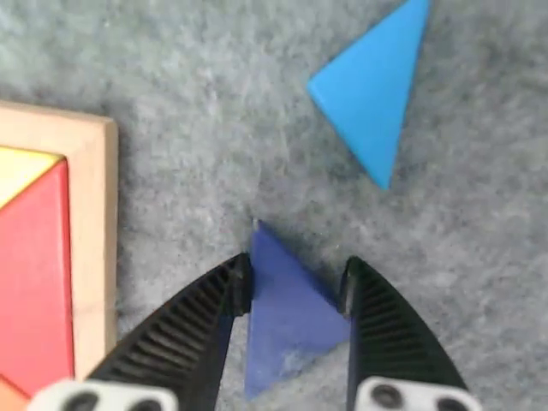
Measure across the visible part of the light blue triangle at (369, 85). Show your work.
Actual span ≈ 2.3 cm
Edges: (315, 73), (408, 94)
Span in pixels = √((408 − 315)² + (94 − 73)²) = 95 px
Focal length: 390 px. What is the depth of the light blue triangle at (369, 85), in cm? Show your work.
Distance from the camera = focal length × actual span / span in pixels = 390 × 2.3 / 95 = 9.4 cm
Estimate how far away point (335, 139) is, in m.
0.105
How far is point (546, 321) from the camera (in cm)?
12.5
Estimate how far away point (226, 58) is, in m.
0.098
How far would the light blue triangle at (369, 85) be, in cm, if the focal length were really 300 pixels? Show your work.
Distance from the camera = focal length × actual span / span in pixels = 300 × 2.3 / 95 = 7.3 cm
